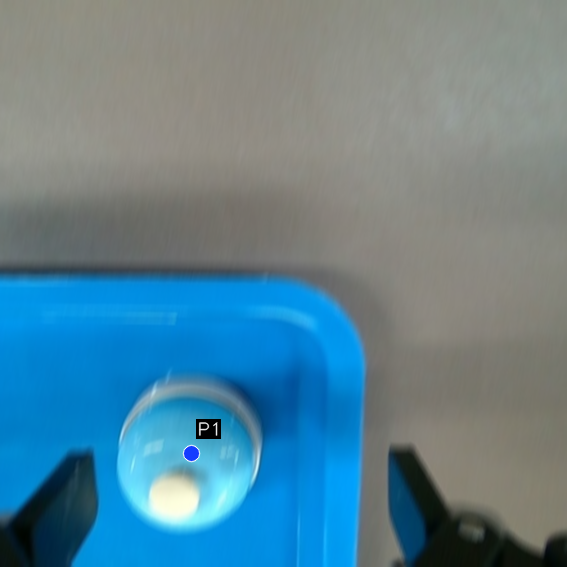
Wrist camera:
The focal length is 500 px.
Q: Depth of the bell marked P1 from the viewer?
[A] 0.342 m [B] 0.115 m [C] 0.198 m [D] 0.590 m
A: C
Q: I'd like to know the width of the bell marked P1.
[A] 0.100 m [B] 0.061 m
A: B
